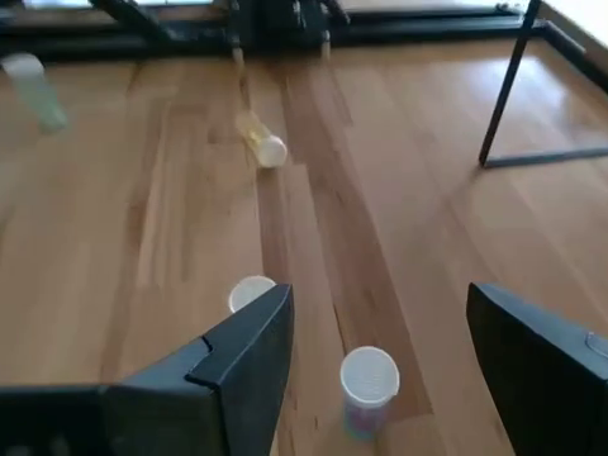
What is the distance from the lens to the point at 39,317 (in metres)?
0.283

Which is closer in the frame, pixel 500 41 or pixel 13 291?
pixel 13 291

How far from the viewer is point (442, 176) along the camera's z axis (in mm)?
360

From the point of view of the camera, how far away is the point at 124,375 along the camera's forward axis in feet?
0.830

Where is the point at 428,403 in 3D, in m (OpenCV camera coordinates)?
(0.072, 0.102, 0.230)

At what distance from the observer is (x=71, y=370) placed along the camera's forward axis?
0.843 ft

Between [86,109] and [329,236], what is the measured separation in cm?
30.7

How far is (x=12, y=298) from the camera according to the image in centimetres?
29.4

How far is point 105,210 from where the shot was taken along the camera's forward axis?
1.139 ft

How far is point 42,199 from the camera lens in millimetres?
359

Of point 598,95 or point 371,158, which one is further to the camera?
point 598,95

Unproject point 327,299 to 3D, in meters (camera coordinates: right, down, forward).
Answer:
(0.017, 0.049, 0.281)

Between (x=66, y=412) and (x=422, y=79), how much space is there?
508mm

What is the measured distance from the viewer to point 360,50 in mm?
532

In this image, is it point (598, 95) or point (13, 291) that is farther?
point (598, 95)

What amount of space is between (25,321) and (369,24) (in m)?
0.498

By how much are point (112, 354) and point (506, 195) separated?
32.1 cm
